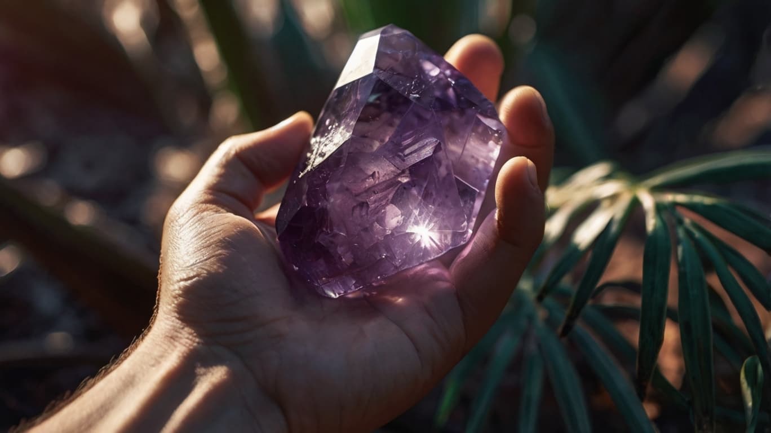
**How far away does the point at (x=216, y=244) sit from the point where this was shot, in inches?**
10.2 in

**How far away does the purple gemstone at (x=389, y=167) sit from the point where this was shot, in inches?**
10.3 in

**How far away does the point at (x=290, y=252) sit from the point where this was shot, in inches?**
10.5 in

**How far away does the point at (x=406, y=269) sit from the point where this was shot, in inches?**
10.6 in

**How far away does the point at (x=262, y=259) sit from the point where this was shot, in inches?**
10.4 in

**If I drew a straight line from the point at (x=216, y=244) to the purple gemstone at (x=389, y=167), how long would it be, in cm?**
6.2 cm

